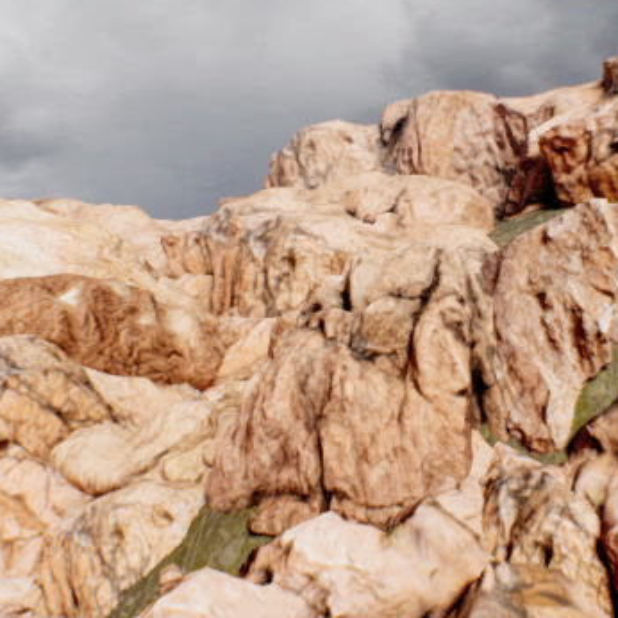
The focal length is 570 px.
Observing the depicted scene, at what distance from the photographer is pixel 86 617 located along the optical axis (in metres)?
25.5

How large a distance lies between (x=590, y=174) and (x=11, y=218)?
2575 inches

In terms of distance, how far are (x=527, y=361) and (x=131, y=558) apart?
17788mm

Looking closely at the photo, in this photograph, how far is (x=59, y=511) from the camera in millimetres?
34991

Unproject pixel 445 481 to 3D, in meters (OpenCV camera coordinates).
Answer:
(4.54, 5.49, 18.91)

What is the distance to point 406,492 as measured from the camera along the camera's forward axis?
19.7 m

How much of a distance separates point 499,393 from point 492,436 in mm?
1481

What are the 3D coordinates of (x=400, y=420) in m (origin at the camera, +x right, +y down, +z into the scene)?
(3.34, 3.80, 20.36)

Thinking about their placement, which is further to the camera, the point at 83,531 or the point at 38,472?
the point at 38,472

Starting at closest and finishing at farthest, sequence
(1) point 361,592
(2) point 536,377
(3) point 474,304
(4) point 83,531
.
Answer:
(1) point 361,592, (2) point 536,377, (3) point 474,304, (4) point 83,531

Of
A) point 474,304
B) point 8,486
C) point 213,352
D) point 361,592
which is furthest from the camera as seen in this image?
point 213,352

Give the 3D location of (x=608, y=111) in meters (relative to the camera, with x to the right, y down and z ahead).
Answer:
(39.46, -25.88, 67.73)

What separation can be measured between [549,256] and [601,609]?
11224 millimetres

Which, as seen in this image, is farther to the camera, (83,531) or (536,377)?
(83,531)

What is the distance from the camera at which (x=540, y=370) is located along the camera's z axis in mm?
19241

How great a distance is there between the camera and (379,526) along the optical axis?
63.2ft

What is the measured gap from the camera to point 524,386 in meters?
19.7

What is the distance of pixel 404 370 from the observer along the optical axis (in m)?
21.5

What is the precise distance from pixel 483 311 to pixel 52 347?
3205cm

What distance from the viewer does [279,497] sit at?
2286 centimetres

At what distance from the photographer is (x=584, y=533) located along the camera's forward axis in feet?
48.7

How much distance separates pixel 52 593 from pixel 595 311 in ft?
80.6

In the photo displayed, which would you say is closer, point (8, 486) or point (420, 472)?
point (420, 472)
